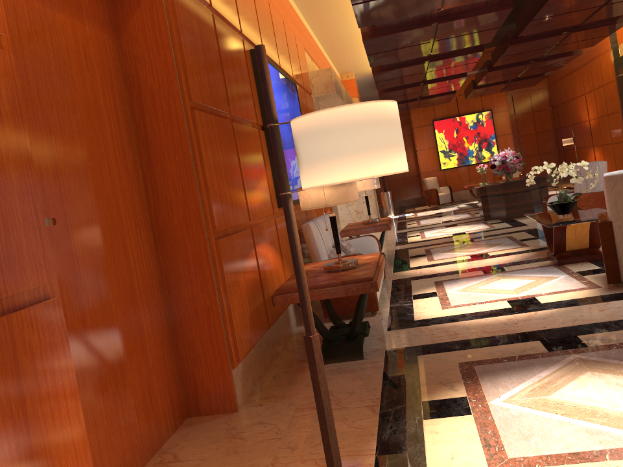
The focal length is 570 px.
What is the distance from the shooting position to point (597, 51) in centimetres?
1561

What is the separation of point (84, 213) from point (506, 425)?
2.24m

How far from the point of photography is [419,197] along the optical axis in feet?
72.6

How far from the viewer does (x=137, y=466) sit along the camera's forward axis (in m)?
2.90

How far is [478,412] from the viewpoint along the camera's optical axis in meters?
2.89

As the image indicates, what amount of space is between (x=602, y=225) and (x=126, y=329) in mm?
3778

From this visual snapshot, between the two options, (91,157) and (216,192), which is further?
(216,192)

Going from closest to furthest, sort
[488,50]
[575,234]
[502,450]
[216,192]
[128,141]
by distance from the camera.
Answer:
1. [502,450]
2. [128,141]
3. [216,192]
4. [575,234]
5. [488,50]

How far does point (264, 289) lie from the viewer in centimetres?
435

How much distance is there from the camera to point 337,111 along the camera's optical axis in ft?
4.72

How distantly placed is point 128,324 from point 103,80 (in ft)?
4.39

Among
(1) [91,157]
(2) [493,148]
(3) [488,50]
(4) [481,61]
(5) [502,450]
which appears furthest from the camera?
(2) [493,148]

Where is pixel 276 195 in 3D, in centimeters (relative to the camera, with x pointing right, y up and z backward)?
(-32, 35, -521)

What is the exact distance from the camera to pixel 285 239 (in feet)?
17.4

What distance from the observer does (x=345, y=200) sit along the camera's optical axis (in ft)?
13.6

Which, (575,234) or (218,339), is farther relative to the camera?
(575,234)

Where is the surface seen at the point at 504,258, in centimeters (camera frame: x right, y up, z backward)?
(236, -31, -705)

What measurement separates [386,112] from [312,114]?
19cm

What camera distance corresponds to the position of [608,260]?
4.73m

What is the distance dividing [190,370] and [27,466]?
1901 millimetres

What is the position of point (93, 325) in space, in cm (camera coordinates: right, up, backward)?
(-102, -43, -271)

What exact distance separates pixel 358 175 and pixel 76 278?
1.71m
